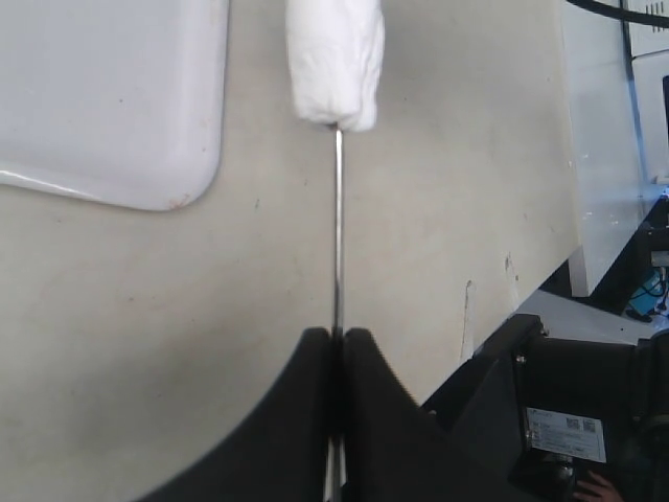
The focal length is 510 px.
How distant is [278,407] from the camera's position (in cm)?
8.2

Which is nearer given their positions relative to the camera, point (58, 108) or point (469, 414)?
point (58, 108)

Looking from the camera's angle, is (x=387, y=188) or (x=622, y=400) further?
(x=622, y=400)

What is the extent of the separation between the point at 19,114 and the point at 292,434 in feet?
0.497

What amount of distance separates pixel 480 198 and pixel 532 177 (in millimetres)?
175

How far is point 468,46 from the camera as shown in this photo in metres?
0.493

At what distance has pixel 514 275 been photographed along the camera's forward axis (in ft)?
1.798

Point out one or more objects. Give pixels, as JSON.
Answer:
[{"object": "rod", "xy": [337, 231]}]

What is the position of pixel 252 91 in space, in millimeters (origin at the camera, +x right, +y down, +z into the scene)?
(-40, -68, 257)

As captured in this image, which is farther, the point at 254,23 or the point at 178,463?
the point at 254,23

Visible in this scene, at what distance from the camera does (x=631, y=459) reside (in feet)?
1.373

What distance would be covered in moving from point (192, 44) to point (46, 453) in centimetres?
16.7

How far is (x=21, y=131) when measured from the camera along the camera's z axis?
170 mm

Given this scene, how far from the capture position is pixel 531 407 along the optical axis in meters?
0.458

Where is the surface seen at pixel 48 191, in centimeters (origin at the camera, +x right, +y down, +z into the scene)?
(-9.4, -1.2, 17.1)

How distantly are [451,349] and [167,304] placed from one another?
0.269 m

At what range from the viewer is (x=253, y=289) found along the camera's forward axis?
24.6 cm

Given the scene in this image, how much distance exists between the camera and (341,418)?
10.2 cm
